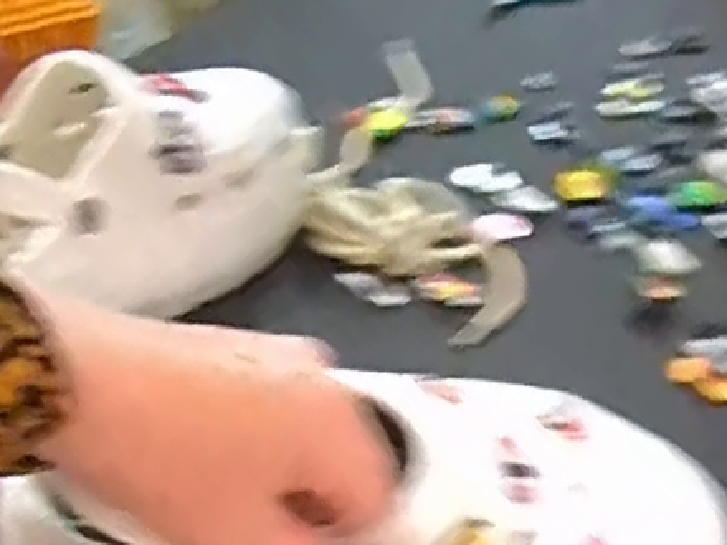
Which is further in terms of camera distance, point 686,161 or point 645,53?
point 645,53

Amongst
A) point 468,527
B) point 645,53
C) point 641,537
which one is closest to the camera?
point 468,527

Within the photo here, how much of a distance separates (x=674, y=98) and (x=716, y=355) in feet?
0.894

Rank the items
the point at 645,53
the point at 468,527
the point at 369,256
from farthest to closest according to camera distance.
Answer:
the point at 645,53 > the point at 369,256 > the point at 468,527

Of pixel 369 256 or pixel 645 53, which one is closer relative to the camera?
pixel 369 256

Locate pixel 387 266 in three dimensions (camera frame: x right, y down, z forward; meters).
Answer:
(0.011, -0.003, 0.627)

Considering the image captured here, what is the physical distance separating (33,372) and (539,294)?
16.15 inches

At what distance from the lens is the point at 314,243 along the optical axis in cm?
63.1

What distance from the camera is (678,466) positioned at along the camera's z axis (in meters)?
0.431

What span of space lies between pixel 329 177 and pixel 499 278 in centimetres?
12.2

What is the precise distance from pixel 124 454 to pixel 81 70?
30.0 cm

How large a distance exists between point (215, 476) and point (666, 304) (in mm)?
409

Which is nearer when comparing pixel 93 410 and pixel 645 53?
pixel 93 410

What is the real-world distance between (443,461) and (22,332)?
146 millimetres

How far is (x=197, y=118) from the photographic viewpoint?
55.2 centimetres

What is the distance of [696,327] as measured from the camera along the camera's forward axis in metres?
0.645

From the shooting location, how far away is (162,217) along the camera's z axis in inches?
21.60

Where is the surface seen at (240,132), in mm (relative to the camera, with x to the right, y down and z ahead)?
(-63, -71, 576)

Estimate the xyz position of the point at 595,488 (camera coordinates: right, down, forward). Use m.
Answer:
(0.076, 0.073, 0.403)

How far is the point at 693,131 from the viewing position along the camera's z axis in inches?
32.10

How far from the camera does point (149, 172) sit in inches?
20.89

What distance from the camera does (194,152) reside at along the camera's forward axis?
53.9 centimetres

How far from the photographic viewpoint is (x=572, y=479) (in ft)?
1.304
